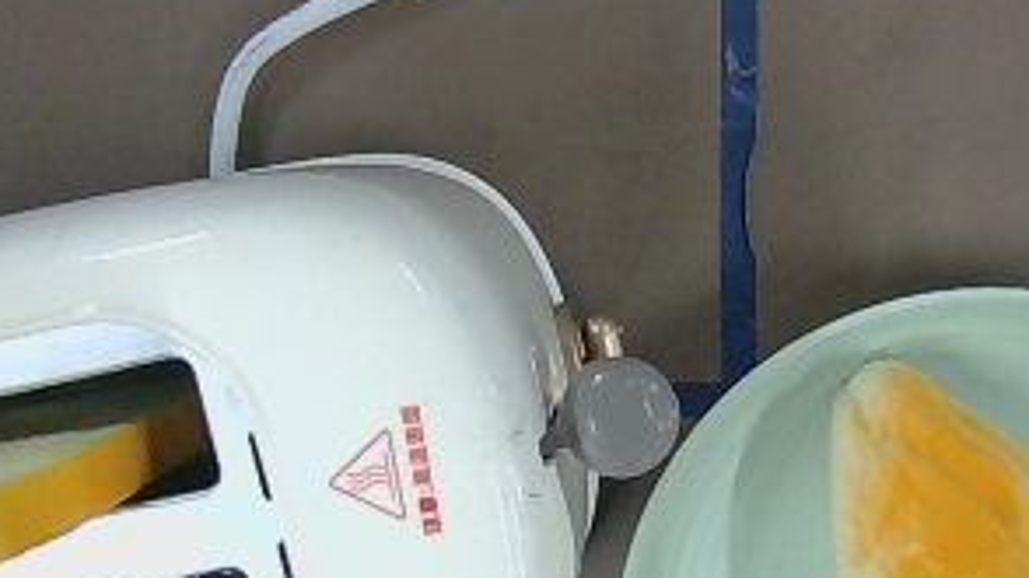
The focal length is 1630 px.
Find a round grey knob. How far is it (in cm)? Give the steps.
Location: (614, 418)
Endpoints: (595, 474), (644, 362)
Apparent span = √((644 − 595)² + (474 − 362)²) = 122 px
Actual span ≈ 2.4 cm
Distance from the camera = focal length × actual span / apparent span = 1630 × 2.4 / 122 = 32.1 cm
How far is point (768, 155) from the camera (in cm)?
43.9
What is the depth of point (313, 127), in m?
0.44
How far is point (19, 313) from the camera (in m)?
0.29
